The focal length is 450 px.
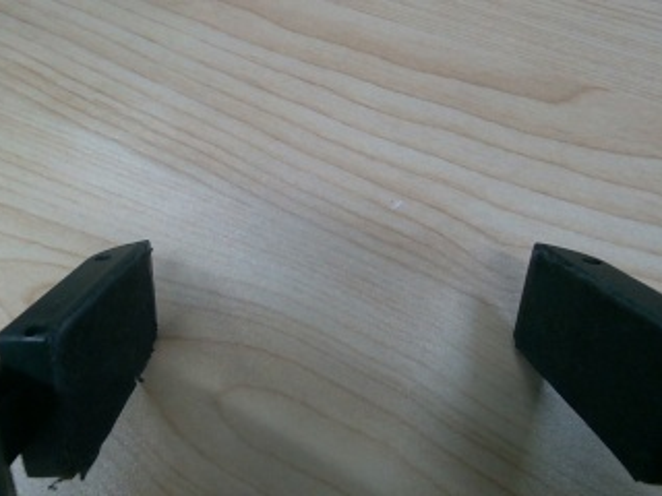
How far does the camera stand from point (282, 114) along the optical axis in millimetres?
131

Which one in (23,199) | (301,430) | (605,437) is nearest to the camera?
(605,437)

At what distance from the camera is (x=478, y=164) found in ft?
0.42

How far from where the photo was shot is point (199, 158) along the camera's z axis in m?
0.12

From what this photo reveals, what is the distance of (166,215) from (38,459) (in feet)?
0.22

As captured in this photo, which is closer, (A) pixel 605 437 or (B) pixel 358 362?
(A) pixel 605 437

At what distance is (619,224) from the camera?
0.398 ft

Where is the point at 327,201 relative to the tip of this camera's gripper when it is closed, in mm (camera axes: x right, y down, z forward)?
(0, -19, 6)

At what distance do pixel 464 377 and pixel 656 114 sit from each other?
10.3cm

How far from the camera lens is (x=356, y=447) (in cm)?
9.2

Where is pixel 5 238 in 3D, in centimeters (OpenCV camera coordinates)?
(-8.3, -0.2, 10.7)

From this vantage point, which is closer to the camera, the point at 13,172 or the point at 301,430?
the point at 301,430

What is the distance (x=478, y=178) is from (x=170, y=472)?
10.3cm

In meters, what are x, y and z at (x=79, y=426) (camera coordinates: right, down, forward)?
(-0.036, 0.026, 0.061)

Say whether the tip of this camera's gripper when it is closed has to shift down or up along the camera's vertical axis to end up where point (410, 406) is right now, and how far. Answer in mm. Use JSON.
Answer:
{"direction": "down", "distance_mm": 27}

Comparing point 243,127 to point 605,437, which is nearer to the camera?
point 605,437

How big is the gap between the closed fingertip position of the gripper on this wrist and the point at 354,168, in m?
0.03

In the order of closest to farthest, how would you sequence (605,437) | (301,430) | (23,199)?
1. (605,437)
2. (301,430)
3. (23,199)

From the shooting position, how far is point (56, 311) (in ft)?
0.20

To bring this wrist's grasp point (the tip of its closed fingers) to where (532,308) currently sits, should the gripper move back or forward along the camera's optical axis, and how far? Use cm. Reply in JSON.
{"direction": "back", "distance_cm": 2.5}

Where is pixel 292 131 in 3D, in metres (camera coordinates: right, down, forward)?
(-0.011, -0.034, 0.129)

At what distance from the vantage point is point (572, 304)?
79 millimetres

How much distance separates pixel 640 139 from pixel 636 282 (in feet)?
0.26

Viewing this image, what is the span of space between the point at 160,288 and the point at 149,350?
0.02m

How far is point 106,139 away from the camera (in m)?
0.12

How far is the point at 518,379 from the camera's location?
0.331 ft

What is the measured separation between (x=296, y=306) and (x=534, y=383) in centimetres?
5.4
